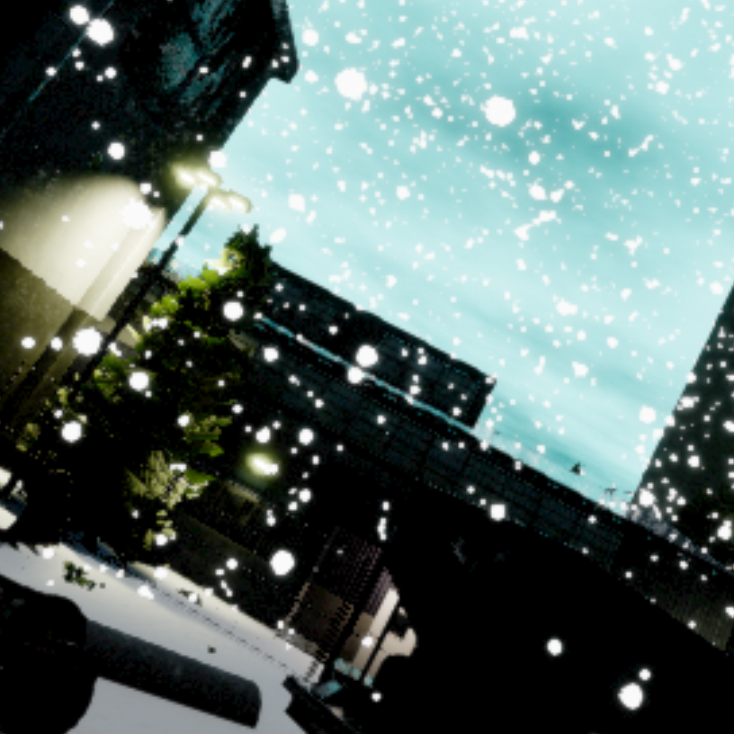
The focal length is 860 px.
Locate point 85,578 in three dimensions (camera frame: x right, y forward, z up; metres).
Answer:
(-5.62, 19.19, -4.02)

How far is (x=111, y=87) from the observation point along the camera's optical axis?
70.3ft

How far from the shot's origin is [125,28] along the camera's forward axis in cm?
2045

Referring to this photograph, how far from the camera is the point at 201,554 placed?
28240 mm

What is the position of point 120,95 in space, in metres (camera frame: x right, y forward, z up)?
(-6.34, 21.95, 7.13)

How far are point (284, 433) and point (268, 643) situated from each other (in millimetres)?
6382

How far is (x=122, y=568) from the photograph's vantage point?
23.3 metres

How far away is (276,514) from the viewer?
1123 inches

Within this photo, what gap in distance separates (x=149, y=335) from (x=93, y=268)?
264 centimetres

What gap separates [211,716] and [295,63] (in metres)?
20.5

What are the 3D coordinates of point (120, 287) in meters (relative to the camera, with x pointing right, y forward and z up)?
(-7.42, 26.97, 2.67)

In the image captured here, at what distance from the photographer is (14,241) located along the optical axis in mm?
21521

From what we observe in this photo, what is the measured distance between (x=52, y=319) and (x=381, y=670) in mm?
16961

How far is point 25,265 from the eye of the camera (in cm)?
2258

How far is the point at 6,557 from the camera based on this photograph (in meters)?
17.8

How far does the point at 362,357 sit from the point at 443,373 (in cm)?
2701

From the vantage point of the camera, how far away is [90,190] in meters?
23.3

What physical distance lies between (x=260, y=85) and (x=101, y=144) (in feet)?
24.5
